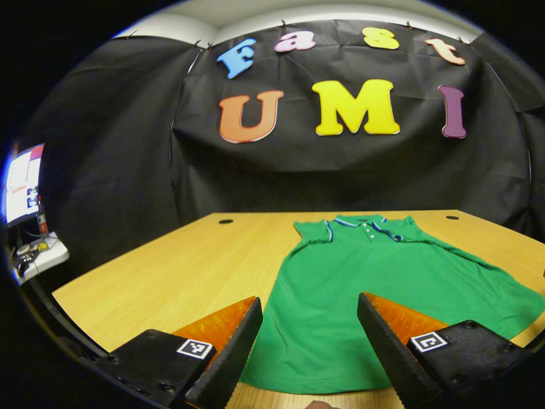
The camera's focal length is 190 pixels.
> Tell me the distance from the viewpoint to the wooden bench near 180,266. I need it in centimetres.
32.4
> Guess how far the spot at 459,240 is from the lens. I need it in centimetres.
26.9
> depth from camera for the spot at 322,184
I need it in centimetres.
70.5
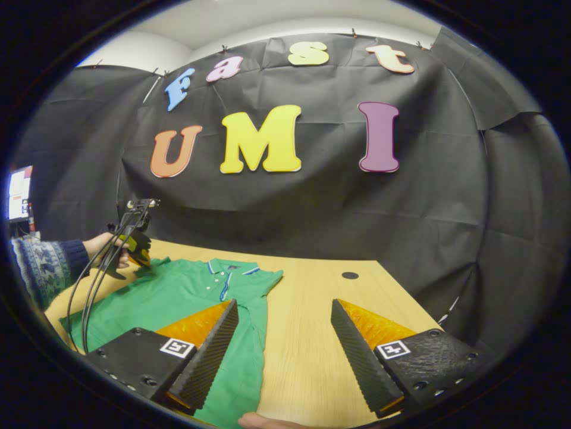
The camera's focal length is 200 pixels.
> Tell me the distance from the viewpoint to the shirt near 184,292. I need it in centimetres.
39.1
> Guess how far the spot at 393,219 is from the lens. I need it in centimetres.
60.8
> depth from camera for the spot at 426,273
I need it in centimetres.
53.0
